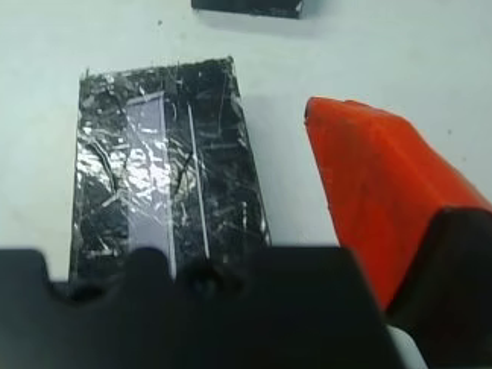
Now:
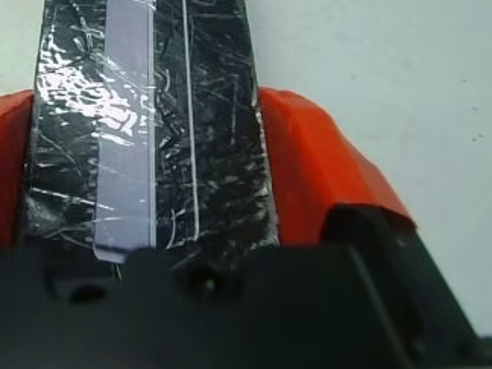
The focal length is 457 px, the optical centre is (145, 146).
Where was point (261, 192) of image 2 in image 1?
hidden
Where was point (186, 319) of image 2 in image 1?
on the gripper
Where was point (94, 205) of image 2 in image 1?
hidden
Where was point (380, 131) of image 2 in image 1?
hidden
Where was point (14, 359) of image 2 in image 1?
on the gripper
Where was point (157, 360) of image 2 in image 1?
on the gripper
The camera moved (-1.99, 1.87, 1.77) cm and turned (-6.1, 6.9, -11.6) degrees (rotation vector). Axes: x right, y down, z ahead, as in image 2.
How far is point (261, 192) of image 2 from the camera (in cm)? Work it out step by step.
In image 1: hidden, so can't triangulate
Depth ~ 10.4 cm
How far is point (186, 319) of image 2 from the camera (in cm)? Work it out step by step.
In image 1: it moves with the camera, so can't triangulate
Depth ~ 5.1 cm
